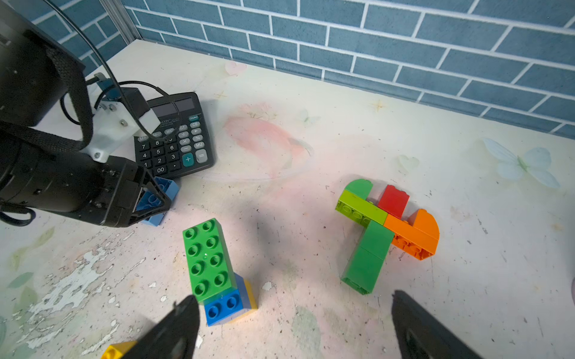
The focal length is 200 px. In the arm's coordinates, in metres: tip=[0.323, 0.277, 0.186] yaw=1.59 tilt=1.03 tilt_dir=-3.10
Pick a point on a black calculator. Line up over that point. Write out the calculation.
Black calculator: pixel (176, 157)
Spot straight below the gripper: (296, 315)
Gap right in the picture ≈ -0.198 m
Gap up in the picture ≈ 0.211 m
Picture right, in the arm's axes = (cos(yaw), sin(yaw)) = (cos(1.59), sin(1.59)) = (-0.019, 1.000)
Picture up, in the arm's axes = (-sin(yaw), cos(yaw)) = (-1.000, -0.019)
Move = gap right · picture right + gap up · picture up = -0.198 · (-0.019, 1.000) + 0.211 · (-1.000, -0.019) = (-0.207, -0.202) m
Goal = tip + move = (0.323, 0.277) + (-0.207, -0.202) = (0.116, 0.075) m
Distance to move = √((-0.207)² + (-0.202)²) = 0.289 m
Lined up to begin with (within 0.02 m)? 0.289 ≥ 0.02, so no
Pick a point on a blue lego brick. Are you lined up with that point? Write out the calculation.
Blue lego brick: pixel (148, 202)
Spot straight below the gripper: (296, 315)
Gap right in the picture ≈ -0.202 m
Gap up in the picture ≈ 0.122 m
Picture right, in the arm's axes = (cos(yaw), sin(yaw)) = (cos(1.59), sin(1.59)) = (-0.019, 1.000)
Picture up, in the arm's axes = (-sin(yaw), cos(yaw)) = (-1.000, -0.019)
Move = gap right · picture right + gap up · picture up = -0.202 · (-0.019, 1.000) + 0.122 · (-1.000, -0.019) = (-0.118, -0.204) m
Goal = tip + move = (0.323, 0.277) + (-0.118, -0.204) = (0.205, 0.073) m
Distance to move = √((-0.118)² + (-0.204)²) = 0.236 m
Lined up (within 0.02 m)? 0.236 ≥ 0.02, so no
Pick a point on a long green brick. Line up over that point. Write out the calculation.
Long green brick: pixel (212, 278)
Spot straight below the gripper: (296, 315)
Gap right in the picture ≈ -0.069 m
Gap up in the picture ≈ 0.021 m
Picture right, in the arm's axes = (cos(yaw), sin(yaw)) = (cos(1.59), sin(1.59)) = (-0.019, 1.000)
Picture up, in the arm's axes = (-sin(yaw), cos(yaw)) = (-1.000, -0.019)
Move = gap right · picture right + gap up · picture up = -0.069 · (-0.019, 1.000) + 0.021 · (-1.000, -0.019) = (-0.020, -0.069) m
Goal = tip + move = (0.323, 0.277) + (-0.020, -0.069) = (0.303, 0.208) m
Distance to move = √((-0.020)² + (-0.069)²) = 0.072 m
Lined up to begin with (within 0.02 m)? 0.072 ≥ 0.02, so no
